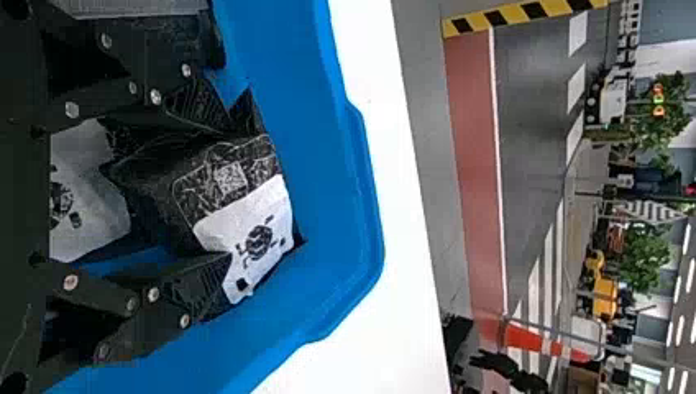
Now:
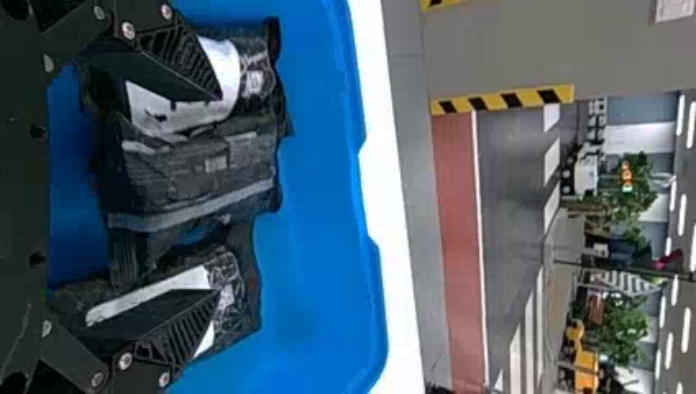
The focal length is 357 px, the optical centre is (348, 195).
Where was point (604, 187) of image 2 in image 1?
[633, 114]
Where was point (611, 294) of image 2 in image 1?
[633, 224]
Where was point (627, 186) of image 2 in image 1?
[659, 110]
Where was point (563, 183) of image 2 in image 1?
[588, 111]
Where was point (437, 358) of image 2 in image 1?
[456, 291]
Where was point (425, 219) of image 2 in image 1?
[441, 151]
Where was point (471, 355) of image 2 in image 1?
[490, 287]
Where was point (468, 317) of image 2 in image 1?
[487, 251]
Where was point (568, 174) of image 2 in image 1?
[593, 102]
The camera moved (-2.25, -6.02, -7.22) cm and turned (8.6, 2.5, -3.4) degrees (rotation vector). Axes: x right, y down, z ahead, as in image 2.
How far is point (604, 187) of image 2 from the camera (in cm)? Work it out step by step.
In image 1: (633, 114)
Lens distortion: small
Without the rotation = (633, 114) rotated by (-8.6, -2.5, 3.4) degrees = (606, 186)
Parallax in x = 606 − 604 = 2 px, too small to triangulate
Estimated depth ≈ 796.5 cm
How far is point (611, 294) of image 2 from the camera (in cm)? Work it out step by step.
In image 1: (633, 224)
Lens distortion: small
Without the rotation = (633, 224) rotated by (-8.6, -2.5, 3.4) degrees = (612, 294)
Parallax in x = 612 − 611 = 1 px, too small to triangulate
Estimated depth ≈ 979.5 cm
